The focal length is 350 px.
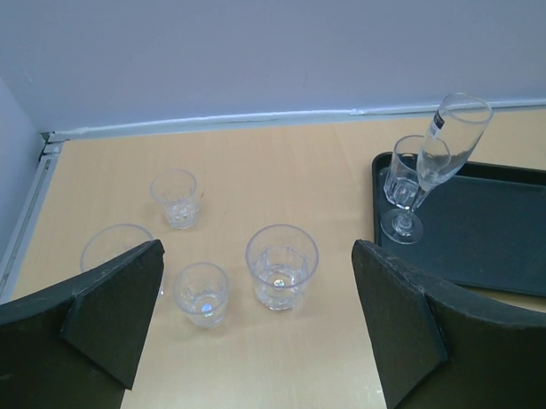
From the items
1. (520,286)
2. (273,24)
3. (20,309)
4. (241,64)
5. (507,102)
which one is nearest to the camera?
(20,309)

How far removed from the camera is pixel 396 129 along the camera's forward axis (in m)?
0.674

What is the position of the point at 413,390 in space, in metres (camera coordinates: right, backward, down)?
(0.037, -0.090, 0.049)

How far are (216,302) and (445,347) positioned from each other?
1.307 feet

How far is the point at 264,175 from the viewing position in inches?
23.26

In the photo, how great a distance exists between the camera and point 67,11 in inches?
20.14

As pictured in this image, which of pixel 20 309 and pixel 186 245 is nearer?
pixel 20 309

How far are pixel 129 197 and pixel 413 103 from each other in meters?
0.584

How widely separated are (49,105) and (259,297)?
52.6cm

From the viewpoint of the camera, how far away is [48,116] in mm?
643

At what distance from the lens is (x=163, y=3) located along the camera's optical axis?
1.707ft

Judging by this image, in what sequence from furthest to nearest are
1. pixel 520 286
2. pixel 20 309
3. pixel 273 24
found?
pixel 273 24, pixel 520 286, pixel 20 309

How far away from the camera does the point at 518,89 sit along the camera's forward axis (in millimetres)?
731

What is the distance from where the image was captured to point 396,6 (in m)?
0.565

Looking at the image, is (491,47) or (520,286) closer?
(520,286)

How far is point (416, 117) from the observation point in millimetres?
703

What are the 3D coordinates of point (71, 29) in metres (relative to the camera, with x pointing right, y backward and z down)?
(-0.311, -0.532, -0.269)

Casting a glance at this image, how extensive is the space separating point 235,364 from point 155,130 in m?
0.461

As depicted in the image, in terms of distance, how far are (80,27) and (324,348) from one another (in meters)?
0.584

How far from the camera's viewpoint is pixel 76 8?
1.673 ft

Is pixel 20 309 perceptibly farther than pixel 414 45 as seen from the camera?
No

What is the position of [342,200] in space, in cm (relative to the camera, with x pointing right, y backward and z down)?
(11.1, -56.1, -0.6)

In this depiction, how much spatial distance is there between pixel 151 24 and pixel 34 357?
583mm
